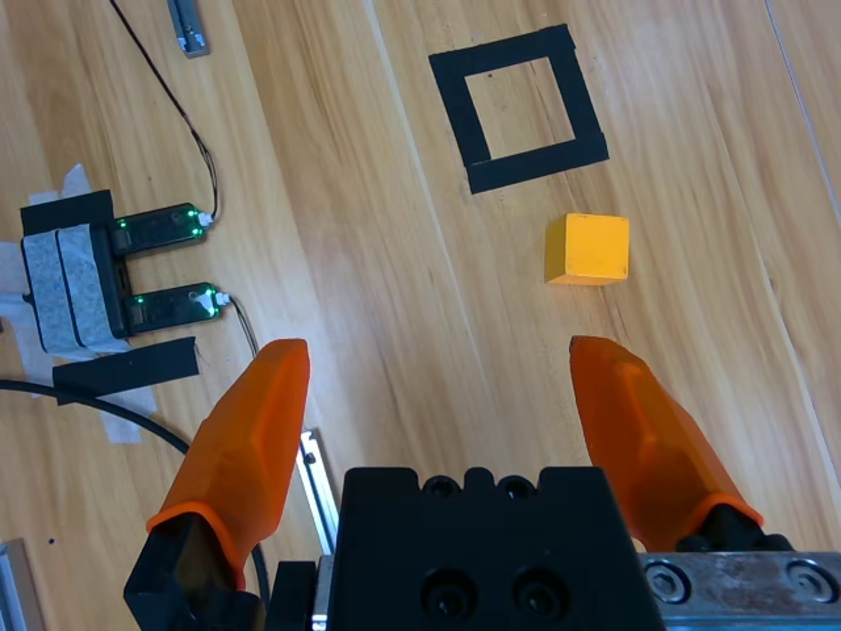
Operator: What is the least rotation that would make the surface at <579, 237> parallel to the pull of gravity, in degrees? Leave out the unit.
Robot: 89
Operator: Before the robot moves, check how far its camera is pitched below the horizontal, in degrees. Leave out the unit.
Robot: 83
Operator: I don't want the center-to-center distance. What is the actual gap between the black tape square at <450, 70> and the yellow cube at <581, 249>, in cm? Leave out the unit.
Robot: 3.9
